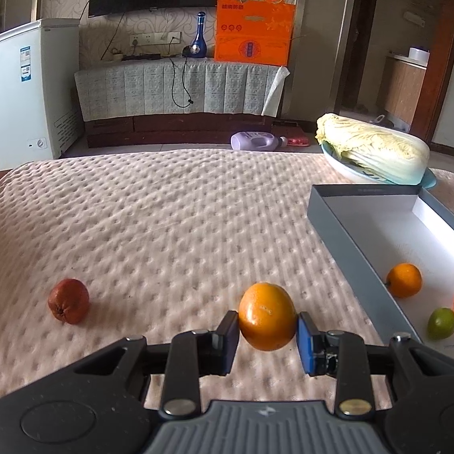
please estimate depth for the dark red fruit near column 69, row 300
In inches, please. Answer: 7.2 inches
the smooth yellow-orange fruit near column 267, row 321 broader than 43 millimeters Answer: no
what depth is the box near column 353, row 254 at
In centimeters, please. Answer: 24.8 centimeters
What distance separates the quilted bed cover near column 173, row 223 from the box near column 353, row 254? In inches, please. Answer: 7.3 inches
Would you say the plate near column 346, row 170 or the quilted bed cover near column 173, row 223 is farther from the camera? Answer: the plate
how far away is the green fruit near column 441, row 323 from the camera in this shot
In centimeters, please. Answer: 20.8 centimeters
